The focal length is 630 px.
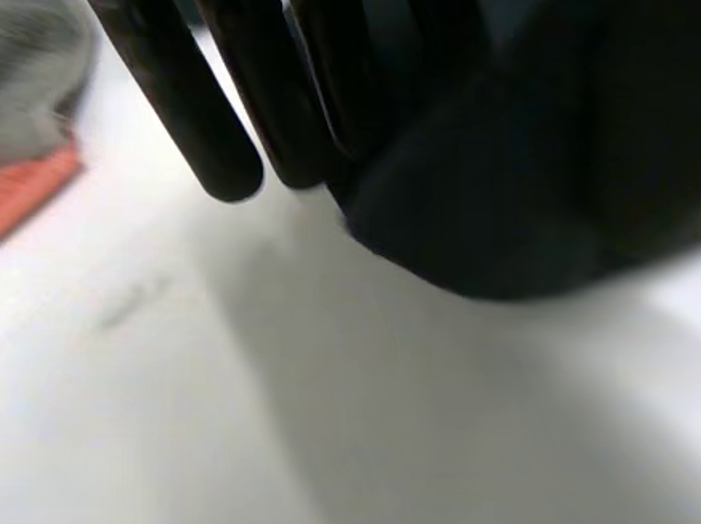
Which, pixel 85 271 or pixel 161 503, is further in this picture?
pixel 85 271

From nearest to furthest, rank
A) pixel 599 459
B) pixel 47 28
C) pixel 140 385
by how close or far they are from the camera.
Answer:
pixel 599 459 < pixel 140 385 < pixel 47 28

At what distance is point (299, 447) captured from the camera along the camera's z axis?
15.9cm

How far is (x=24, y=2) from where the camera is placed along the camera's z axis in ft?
1.12

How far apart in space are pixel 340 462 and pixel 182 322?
0.07m

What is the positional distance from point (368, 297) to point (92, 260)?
0.362 ft

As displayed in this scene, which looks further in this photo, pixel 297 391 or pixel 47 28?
pixel 47 28

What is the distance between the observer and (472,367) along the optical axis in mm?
153

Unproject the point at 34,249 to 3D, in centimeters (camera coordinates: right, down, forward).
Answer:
(-11.7, -0.5, 24.6)

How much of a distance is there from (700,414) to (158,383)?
0.459 feet

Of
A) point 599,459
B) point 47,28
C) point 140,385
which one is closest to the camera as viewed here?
point 599,459

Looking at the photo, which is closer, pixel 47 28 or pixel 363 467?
pixel 363 467

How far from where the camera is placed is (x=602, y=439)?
0.13 metres

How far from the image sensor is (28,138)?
0.28 metres

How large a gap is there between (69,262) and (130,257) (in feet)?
0.09

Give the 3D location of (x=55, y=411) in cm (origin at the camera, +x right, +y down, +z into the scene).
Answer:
(-8.6, 4.3, 19.6)

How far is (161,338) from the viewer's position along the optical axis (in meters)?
0.20

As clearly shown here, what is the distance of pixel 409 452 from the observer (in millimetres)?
147

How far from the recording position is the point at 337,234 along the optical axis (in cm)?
19.6

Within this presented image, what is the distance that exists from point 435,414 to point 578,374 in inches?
1.35

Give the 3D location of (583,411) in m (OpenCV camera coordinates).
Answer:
(0.051, 0.033, 0.136)

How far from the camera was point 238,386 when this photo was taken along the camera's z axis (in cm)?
17.5

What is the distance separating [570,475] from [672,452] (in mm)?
21
